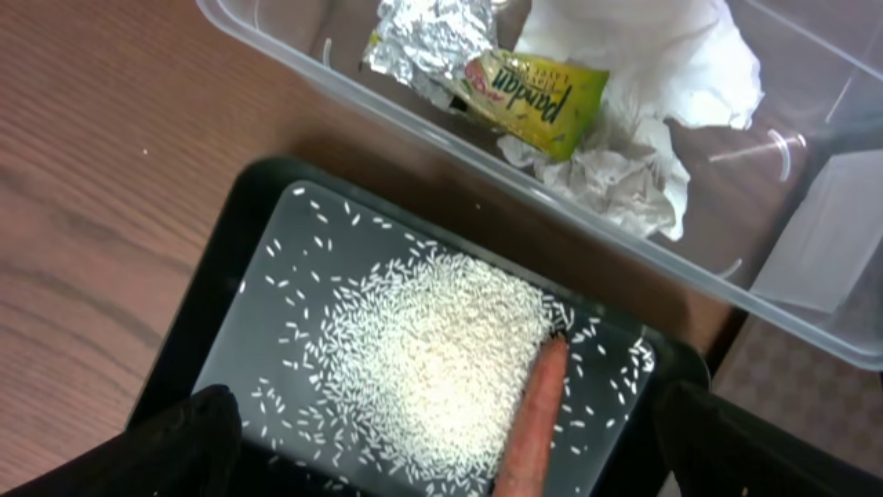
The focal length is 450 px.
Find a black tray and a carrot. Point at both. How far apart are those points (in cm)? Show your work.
Black tray: at (222, 349), depth ≈ 26.3 cm
Carrot: at (547, 373), depth ≈ 25.3 cm
Difference in the image plane ≈ 18.9 cm
Depth difference = 26.3 - 25.3 = 1.0 cm
Distance = sqrt(difference in the image plane^2 + depth difference^2) = sqrt(18.9^2 + 1.0^2) = 18.9 cm
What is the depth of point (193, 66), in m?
0.259
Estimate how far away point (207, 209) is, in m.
0.264
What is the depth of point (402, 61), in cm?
24.6
